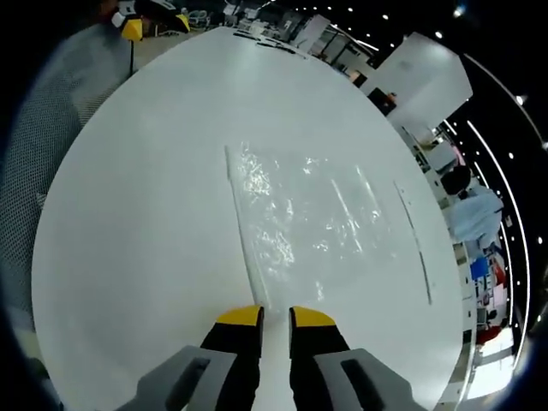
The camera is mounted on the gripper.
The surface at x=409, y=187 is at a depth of 42.1 cm.
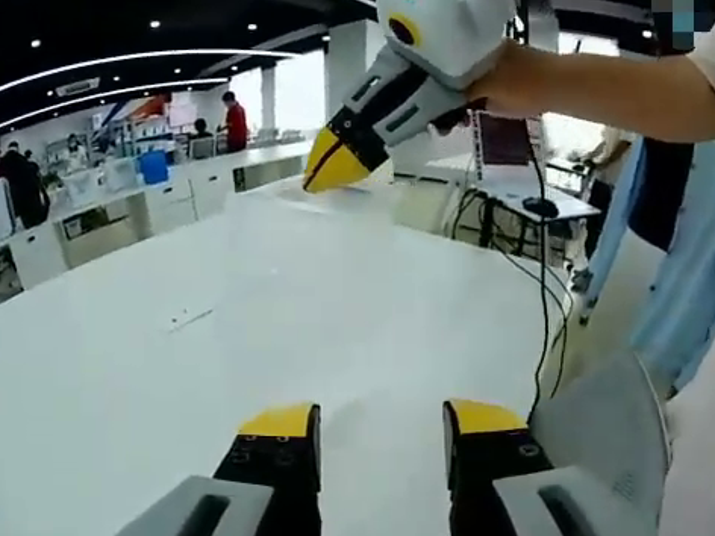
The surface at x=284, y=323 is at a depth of 56.4 cm.
